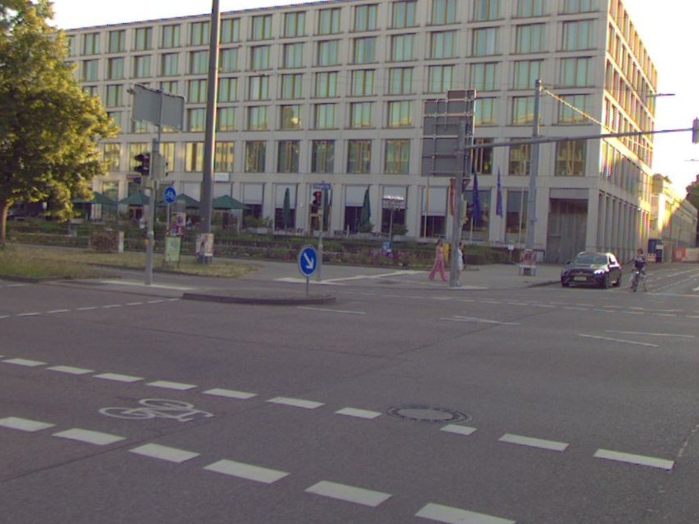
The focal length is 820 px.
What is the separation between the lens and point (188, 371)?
8.60 metres

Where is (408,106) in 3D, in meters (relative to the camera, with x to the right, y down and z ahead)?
(5.19, -13.52, 74.09)

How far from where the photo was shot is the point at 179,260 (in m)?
32.6

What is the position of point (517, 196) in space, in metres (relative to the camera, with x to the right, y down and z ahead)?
(13.96, -5.27, 70.08)

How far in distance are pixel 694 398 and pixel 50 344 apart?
7318 millimetres

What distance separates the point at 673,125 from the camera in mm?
28707

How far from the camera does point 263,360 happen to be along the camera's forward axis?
9.44 meters

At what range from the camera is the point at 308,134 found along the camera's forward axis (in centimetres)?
7837

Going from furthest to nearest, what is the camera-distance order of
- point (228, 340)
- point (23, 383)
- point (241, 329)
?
point (241, 329) → point (228, 340) → point (23, 383)

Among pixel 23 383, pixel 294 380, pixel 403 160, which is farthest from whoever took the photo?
pixel 403 160

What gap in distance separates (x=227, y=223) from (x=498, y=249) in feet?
98.5

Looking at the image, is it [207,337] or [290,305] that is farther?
[290,305]

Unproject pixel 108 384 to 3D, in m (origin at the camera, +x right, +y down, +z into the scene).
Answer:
(-2.32, 1.13, 7.73)

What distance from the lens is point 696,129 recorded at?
28696 millimetres

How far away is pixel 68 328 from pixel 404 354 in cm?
486

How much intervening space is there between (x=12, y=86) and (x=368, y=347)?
29116 mm

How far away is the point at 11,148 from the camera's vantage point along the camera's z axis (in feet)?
111

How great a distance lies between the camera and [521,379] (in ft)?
29.6

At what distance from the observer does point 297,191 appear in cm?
7905

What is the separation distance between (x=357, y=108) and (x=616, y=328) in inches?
2516

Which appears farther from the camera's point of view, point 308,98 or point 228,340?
point 308,98

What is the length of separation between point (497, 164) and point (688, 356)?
198 feet

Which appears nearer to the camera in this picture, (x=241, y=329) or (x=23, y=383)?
(x=23, y=383)
